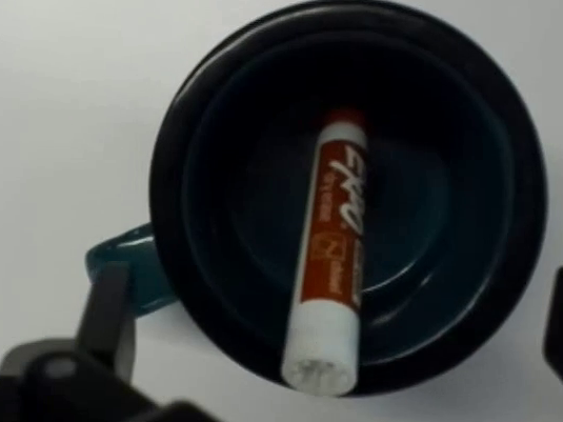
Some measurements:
<question>i need the depth for the marker
A. 0.21 m
B. 0.41 m</question>
<answer>A.</answer>
